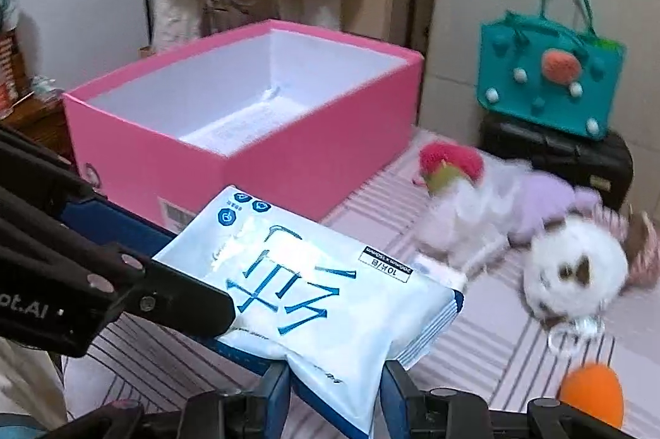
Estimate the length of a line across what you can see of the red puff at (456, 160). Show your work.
Physical size: about 6.2 cm
Opposite edges: (419, 156), (483, 164)
Size in the image = sqrt((483 - 419)^2 + (164 - 156)^2) = 64 px
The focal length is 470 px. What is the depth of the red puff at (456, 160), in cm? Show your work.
Distance = focal length * physical size / size in the image = 470 * 6.2 / 64 = 45.5 cm
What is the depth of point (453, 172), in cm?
40.4
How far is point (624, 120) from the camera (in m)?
0.951
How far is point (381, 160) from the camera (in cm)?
45.7
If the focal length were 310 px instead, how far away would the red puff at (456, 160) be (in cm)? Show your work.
Distance = focal length * physical size / size in the image = 310 * 6.2 / 64 = 30.0 cm
